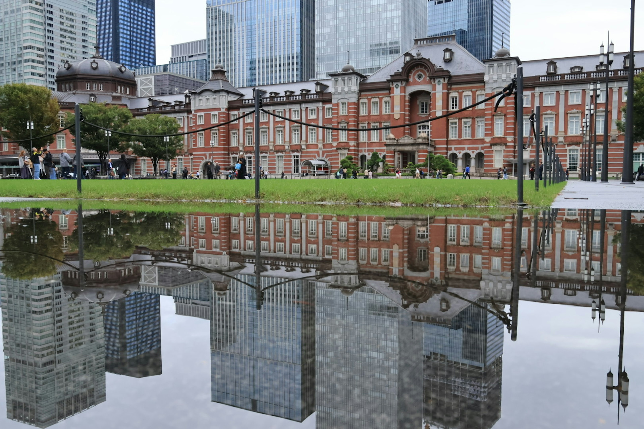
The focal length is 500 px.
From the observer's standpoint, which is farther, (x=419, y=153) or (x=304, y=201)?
(x=419, y=153)

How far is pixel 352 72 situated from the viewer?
56.4 metres

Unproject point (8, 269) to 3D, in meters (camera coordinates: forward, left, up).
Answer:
(4.59, 2.85, -0.50)

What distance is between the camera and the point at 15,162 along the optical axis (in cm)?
7412

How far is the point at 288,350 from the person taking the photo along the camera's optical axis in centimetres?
273

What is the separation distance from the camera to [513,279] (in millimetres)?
4289

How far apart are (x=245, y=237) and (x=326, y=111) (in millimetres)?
54512

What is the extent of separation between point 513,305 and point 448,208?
864cm

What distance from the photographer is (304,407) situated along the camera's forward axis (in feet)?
7.21

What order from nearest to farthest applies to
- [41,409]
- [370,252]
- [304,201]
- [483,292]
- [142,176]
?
[41,409] → [483,292] → [370,252] → [304,201] → [142,176]

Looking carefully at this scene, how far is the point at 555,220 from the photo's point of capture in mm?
9000

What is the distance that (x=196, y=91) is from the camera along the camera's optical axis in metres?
65.2

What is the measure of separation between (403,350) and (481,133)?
53380 mm

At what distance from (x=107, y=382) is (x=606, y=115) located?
119ft

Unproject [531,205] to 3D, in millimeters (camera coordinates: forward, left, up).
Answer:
(11719, -4857, 220)

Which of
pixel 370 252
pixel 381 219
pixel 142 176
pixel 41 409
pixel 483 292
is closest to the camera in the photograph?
pixel 41 409

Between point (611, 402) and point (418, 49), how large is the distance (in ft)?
192

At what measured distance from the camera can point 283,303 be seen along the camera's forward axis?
11.5 feet

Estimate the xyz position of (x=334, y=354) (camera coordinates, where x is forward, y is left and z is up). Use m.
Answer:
(2.67, -0.07, -0.74)

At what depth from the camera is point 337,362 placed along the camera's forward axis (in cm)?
259

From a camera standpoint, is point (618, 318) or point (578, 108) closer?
point (618, 318)

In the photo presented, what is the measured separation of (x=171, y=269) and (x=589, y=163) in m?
45.5

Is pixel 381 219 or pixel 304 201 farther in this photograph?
pixel 304 201
